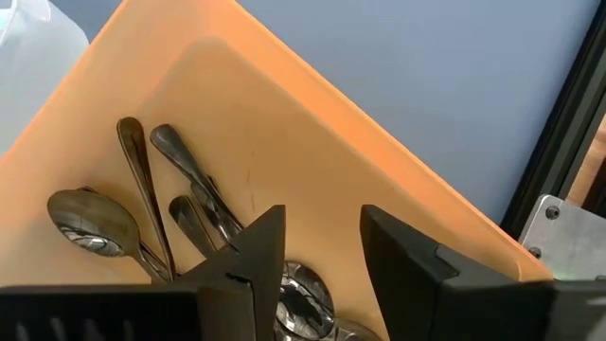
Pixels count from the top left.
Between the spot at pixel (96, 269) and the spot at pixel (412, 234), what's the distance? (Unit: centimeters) about 21.0 centimeters
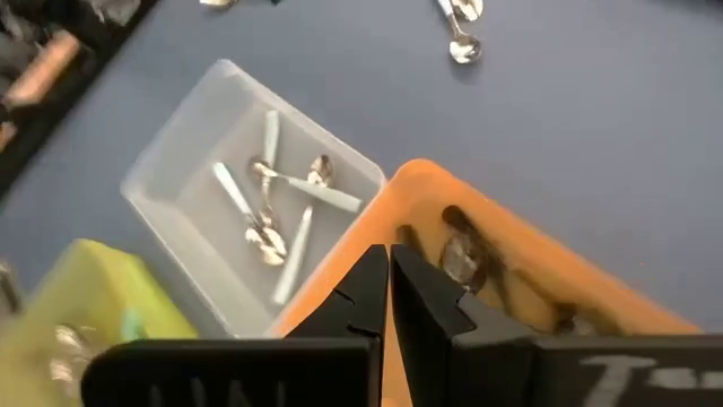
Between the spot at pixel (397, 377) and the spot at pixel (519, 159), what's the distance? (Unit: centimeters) about 21.8 centimeters
